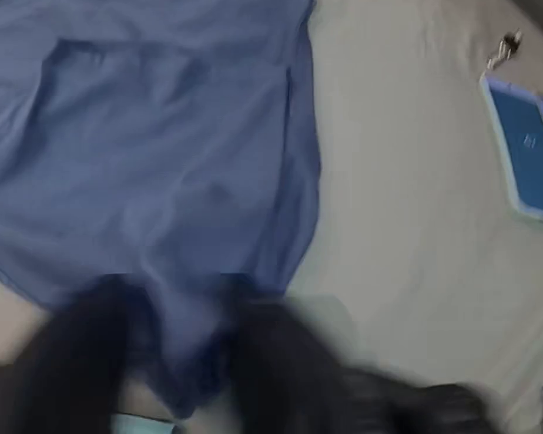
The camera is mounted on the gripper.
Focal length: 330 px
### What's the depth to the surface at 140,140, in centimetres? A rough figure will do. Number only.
16

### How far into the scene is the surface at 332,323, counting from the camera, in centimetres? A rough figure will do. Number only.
16

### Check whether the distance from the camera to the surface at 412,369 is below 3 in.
no

